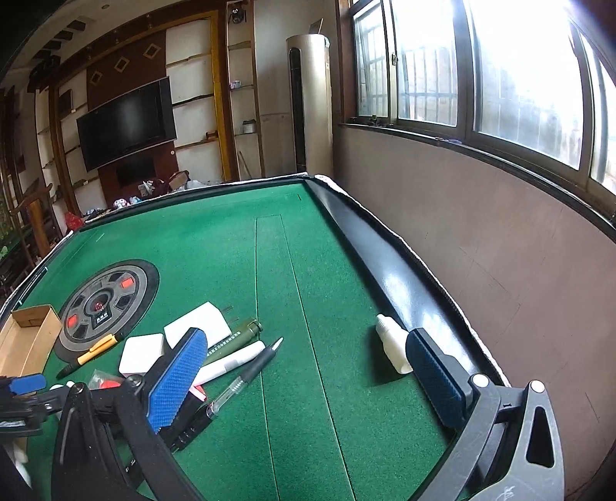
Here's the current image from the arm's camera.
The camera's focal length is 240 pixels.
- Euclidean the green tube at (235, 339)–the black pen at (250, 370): 3 cm
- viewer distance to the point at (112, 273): 31 cm
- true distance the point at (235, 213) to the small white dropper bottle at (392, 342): 40 cm
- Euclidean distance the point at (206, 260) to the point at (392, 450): 33 cm
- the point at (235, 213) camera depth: 47 cm
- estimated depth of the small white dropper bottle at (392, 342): 17 cm
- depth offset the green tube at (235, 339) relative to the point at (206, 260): -14 cm
